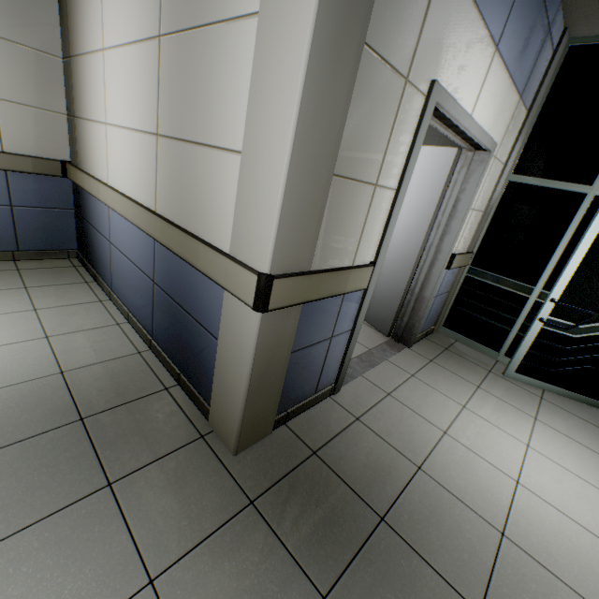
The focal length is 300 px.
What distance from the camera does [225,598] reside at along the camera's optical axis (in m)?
1.19

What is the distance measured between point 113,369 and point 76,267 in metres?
2.11

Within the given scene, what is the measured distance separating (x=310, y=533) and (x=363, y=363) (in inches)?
66.3

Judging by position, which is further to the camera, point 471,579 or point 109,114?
point 109,114

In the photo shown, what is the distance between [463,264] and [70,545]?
13.1ft

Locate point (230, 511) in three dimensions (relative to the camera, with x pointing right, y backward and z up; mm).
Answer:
(-342, -1487, -1053)

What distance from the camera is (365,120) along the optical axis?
140 centimetres

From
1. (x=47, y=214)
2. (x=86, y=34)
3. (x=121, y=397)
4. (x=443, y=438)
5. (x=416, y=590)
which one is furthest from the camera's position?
(x=47, y=214)

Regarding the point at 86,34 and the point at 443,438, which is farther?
the point at 86,34

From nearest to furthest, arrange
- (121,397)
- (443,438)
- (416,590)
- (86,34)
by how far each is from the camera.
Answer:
(416,590)
(121,397)
(443,438)
(86,34)

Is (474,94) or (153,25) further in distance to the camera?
(474,94)

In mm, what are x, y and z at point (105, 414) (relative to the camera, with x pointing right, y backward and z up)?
(-1193, -1840, -704)

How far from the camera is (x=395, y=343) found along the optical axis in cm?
352

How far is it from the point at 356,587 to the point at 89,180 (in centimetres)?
362

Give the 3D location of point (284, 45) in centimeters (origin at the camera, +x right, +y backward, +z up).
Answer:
(-6, -107, 91)

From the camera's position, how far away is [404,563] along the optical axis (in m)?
1.44

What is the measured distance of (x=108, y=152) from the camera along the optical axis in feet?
8.30

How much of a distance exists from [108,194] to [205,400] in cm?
193

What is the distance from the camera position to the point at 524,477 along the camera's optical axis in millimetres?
2084

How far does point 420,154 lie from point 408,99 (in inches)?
69.7

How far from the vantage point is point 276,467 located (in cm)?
176

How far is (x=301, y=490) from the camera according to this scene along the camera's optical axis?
166cm

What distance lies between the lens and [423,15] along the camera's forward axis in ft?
4.52
